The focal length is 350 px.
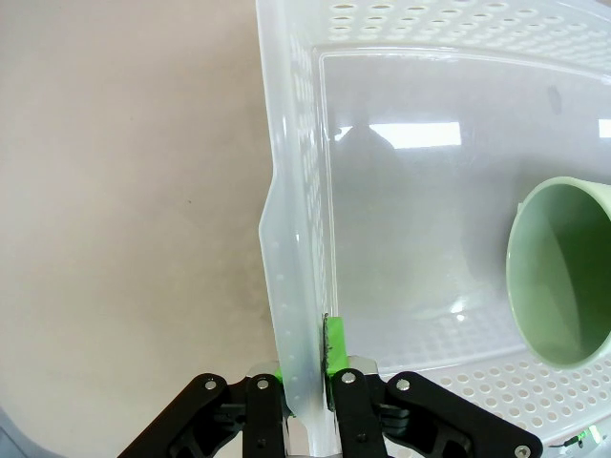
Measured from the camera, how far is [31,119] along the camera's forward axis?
0.480 feet

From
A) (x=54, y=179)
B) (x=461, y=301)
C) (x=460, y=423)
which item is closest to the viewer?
(x=460, y=423)

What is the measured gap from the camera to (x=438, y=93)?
0.530ft

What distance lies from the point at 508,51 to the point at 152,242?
8.88 inches

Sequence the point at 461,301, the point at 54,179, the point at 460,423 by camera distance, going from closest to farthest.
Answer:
the point at 460,423 < the point at 54,179 < the point at 461,301

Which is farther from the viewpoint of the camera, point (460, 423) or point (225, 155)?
point (225, 155)

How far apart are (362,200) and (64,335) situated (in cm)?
21.3

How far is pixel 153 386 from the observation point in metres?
0.212

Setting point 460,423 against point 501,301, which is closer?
point 460,423

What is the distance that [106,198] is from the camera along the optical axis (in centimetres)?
16.5

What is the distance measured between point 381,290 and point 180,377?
0.468 feet

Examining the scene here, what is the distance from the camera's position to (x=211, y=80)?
0.497 ft

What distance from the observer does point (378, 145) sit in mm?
171

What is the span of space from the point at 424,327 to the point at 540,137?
0.466 ft

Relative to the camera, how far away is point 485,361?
21.8cm

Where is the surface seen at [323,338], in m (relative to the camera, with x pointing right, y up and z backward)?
(0.009, -0.037, -0.122)

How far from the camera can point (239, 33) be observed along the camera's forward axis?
14.4 cm

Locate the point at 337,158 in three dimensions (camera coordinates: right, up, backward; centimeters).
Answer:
(2.0, 4.0, -17.3)

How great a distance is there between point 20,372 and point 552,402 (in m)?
0.408

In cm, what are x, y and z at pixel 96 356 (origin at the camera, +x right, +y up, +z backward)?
(-13.8, -8.2, -20.1)

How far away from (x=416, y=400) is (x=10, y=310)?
26.0 centimetres

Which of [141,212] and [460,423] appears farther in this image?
[141,212]

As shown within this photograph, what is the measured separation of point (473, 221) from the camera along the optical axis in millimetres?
186
